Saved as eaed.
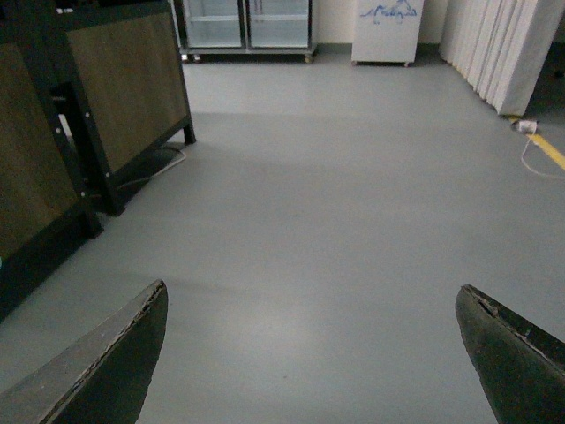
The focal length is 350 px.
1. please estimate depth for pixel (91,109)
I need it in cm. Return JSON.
{"result_cm": 103.6}
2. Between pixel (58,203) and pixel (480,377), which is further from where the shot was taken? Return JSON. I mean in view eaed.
{"result": "pixel (58,203)"}
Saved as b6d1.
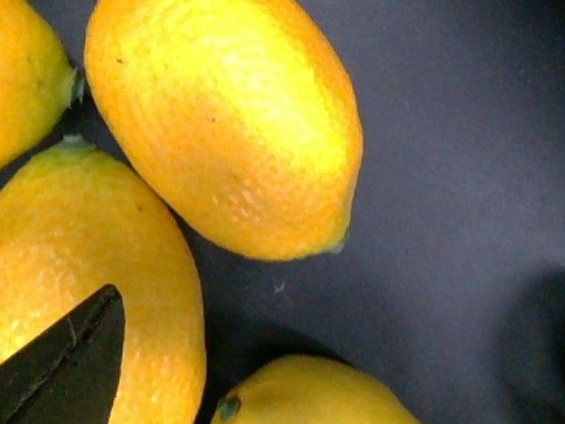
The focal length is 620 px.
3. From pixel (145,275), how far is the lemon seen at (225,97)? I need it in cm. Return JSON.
{"result_cm": 4.3}
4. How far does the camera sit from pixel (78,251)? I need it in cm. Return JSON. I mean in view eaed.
{"result_cm": 100.2}
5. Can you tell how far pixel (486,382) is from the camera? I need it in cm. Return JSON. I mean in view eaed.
{"result_cm": 8.6}
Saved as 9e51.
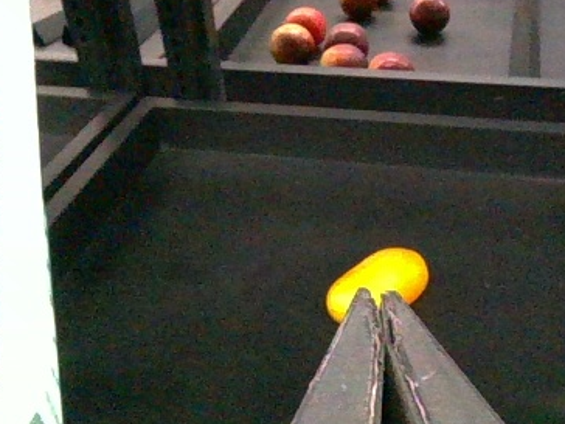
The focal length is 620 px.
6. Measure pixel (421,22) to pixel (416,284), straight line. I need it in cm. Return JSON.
{"result_cm": 69.0}
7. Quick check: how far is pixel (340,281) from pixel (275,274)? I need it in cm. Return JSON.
{"result_cm": 8.9}
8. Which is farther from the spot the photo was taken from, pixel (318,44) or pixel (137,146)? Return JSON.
{"result": "pixel (318,44)"}
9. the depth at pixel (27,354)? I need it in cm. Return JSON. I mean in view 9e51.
{"result_cm": 22.7}
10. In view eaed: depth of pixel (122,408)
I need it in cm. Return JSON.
{"result_cm": 7.7}
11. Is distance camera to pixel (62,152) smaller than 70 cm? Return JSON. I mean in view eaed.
{"result": false}
